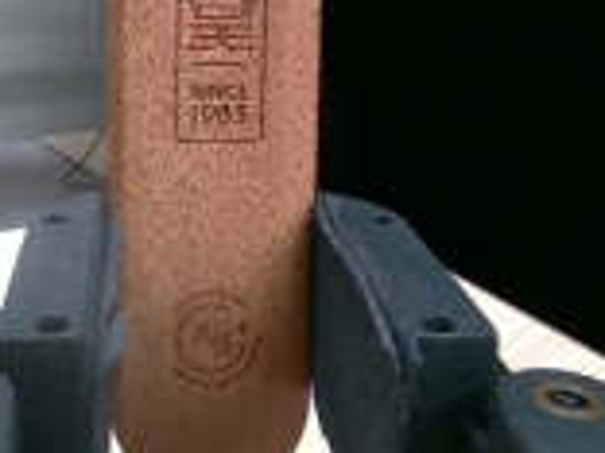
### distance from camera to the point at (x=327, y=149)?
Depth: 61.9 inches.

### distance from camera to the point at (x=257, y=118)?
Depth: 3.8 inches.

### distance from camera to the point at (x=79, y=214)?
Depth: 3.6 inches.

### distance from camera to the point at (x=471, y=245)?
Depth: 56.7 inches.

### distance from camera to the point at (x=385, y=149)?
Depth: 59.2 inches.

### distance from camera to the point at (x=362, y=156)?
Depth: 60.4 inches.

